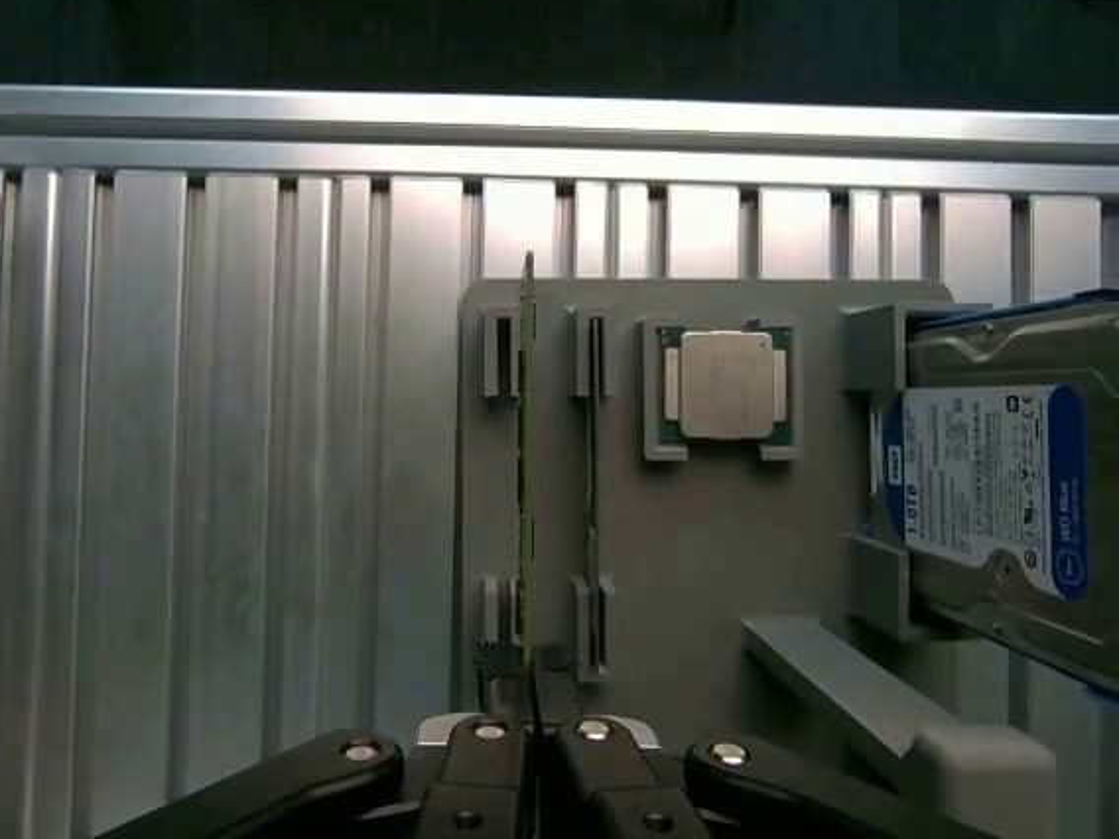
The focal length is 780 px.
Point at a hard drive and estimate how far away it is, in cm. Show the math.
Position in the image: (997, 444)
Edge pixels: (995, 312), (995, 639)
Apparent size = 639 - 312 = 327 px
True size ≈ 10.3 cm
Depth = focal length · true size / apparent size = 780 · 10.3 / 327 = 24.6 cm
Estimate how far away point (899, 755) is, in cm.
20.4
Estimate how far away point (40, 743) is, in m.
0.322
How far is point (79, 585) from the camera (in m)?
0.324
